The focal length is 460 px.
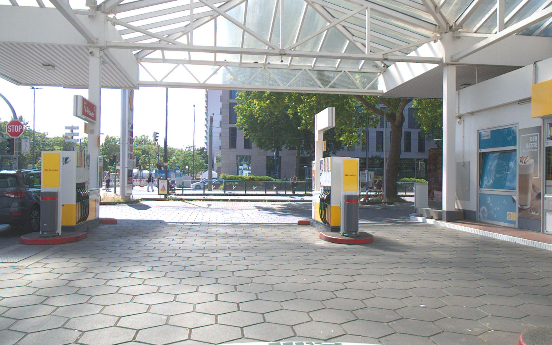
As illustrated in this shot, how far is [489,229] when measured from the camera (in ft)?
40.9

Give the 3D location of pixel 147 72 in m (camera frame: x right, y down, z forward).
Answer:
(-5.40, -3.77, 18.81)

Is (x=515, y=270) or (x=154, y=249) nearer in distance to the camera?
(x=515, y=270)

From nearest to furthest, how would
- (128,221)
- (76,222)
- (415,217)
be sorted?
(76,222) < (128,221) < (415,217)

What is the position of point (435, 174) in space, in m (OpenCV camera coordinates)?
(5.52, 0.14, 16.51)

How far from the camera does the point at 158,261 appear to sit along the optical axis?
25.8 ft

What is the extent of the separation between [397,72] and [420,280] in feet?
43.6

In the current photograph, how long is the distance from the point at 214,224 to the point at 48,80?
9.22 metres

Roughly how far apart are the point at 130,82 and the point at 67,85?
2881mm

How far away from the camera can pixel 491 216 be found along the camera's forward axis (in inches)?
557

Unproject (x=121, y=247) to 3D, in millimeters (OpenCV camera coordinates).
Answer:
(-3264, 1517, 9519)

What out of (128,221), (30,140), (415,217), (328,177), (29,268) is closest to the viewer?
(29,268)

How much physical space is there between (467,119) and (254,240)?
29.5 feet

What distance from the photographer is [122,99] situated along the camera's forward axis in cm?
2493

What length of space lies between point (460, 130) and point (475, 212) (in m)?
2.81

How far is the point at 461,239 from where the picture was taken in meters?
11.3

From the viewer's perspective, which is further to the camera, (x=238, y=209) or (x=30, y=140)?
(x=30, y=140)

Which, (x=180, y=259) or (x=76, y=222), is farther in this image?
(x=76, y=222)

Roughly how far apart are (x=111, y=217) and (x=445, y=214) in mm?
11116

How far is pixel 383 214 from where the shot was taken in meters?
18.9

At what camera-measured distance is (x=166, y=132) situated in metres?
29.8

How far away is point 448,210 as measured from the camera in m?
14.8

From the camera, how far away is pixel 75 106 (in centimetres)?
1178
